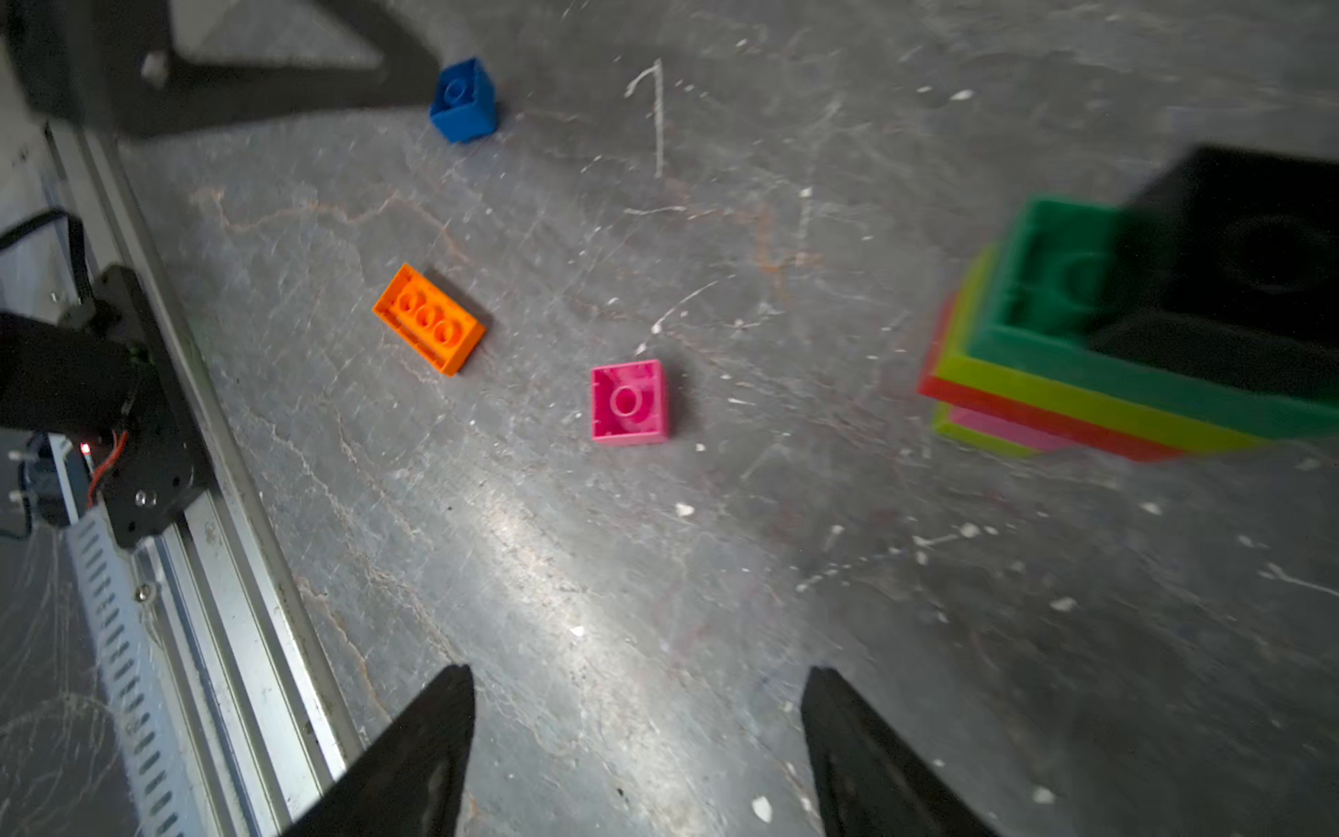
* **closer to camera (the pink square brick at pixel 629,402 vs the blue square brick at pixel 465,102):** the pink square brick
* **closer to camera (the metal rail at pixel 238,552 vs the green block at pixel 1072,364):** the green block
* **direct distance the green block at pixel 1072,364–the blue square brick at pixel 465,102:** 30 cm
